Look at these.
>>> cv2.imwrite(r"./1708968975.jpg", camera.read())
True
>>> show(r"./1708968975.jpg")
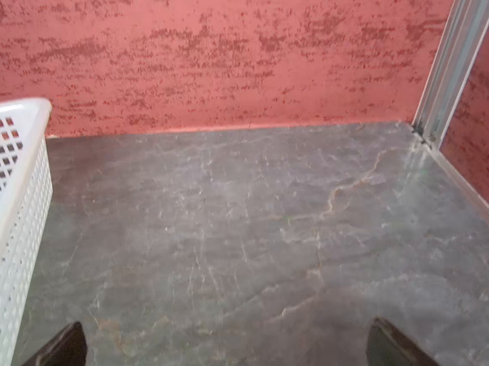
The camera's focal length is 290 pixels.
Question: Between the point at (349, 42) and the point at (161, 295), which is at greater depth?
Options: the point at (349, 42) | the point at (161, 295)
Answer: the point at (349, 42)

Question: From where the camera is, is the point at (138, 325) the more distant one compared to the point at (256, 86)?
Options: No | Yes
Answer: No

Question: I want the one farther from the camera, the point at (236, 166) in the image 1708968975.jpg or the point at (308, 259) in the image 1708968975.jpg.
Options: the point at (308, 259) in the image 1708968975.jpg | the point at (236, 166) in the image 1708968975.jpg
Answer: the point at (236, 166) in the image 1708968975.jpg

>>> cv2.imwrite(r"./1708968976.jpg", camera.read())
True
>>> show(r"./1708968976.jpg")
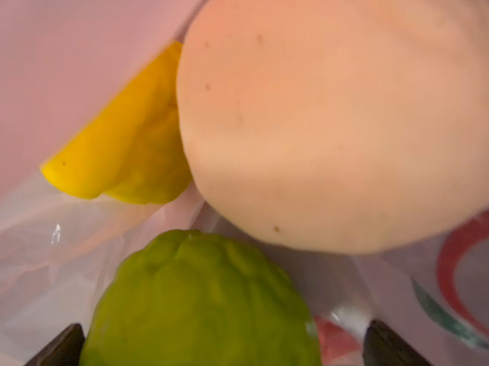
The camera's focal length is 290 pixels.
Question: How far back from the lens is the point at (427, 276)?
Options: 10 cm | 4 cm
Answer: 10 cm

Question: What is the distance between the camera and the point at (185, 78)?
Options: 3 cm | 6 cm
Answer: 6 cm

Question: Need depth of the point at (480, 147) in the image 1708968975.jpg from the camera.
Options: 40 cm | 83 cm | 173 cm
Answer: 40 cm

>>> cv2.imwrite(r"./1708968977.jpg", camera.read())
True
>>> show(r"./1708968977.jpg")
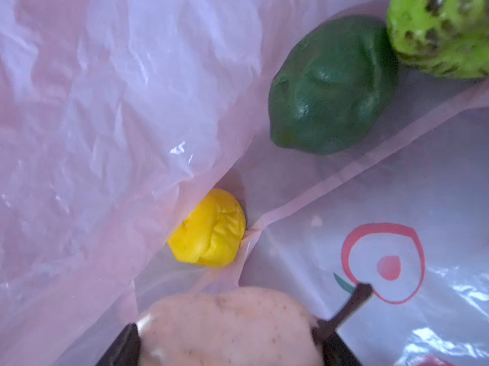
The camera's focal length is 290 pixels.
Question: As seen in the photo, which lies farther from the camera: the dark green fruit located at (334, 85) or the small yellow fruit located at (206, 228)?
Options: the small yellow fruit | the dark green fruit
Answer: the small yellow fruit

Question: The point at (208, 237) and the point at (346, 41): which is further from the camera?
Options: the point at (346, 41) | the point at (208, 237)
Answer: the point at (208, 237)

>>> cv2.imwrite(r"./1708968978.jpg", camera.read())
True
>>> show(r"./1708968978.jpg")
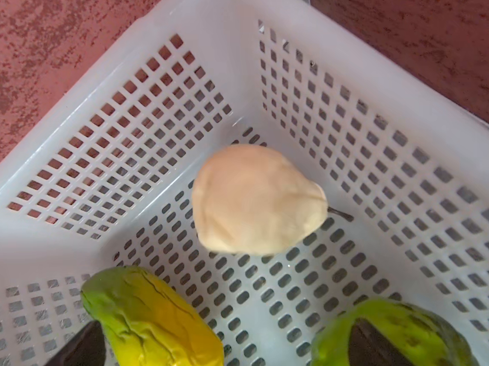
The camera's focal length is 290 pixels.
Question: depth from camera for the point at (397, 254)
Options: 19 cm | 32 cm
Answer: 19 cm

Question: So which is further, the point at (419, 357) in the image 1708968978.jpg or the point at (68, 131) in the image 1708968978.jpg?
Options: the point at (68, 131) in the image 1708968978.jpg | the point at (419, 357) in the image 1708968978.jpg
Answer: the point at (68, 131) in the image 1708968978.jpg

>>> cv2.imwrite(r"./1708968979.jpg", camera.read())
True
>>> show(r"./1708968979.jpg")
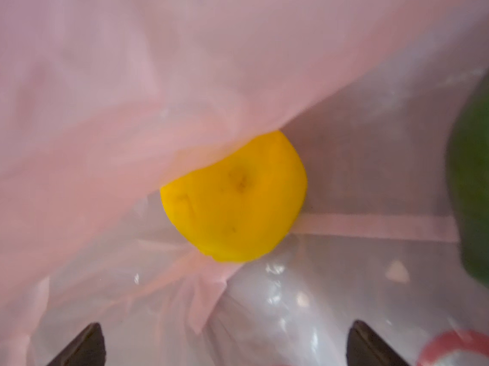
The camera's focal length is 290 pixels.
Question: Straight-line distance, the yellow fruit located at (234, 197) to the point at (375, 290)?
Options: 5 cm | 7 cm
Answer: 7 cm

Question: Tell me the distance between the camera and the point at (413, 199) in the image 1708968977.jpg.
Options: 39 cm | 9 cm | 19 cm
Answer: 19 cm

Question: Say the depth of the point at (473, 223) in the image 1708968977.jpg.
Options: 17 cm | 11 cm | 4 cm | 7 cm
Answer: 17 cm

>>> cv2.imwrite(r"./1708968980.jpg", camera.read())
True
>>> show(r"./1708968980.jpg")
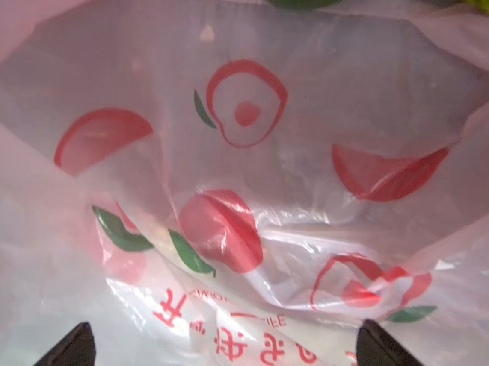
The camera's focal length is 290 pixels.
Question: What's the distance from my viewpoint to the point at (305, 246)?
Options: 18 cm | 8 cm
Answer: 18 cm

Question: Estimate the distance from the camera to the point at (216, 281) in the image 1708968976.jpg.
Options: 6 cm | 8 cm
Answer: 8 cm

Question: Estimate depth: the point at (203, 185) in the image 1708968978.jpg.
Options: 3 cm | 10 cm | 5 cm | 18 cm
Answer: 18 cm

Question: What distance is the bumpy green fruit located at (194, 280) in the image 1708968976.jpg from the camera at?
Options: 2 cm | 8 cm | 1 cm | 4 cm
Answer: 8 cm

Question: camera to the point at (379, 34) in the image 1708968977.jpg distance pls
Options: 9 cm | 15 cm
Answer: 15 cm

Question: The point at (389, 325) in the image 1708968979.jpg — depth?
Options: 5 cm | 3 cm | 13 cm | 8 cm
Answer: 13 cm

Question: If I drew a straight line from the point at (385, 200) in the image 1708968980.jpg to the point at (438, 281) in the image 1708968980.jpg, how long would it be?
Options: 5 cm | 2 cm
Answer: 5 cm

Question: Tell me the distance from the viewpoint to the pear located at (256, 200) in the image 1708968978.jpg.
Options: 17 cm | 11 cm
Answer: 17 cm

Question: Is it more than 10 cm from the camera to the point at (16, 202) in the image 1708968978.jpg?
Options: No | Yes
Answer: Yes

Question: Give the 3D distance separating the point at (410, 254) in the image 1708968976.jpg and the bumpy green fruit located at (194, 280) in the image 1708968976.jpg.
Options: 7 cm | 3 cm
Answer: 7 cm

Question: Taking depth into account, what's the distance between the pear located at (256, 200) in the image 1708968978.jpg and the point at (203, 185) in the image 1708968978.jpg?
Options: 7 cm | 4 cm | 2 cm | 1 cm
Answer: 4 cm

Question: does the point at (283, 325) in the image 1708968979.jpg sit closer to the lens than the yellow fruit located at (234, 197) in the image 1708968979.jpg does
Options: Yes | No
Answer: No

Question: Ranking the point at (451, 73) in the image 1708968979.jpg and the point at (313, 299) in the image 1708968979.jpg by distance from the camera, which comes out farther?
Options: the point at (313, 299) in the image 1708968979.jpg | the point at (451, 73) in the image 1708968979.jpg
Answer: the point at (313, 299) in the image 1708968979.jpg

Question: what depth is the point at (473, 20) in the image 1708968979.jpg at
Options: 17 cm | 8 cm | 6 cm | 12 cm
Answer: 12 cm

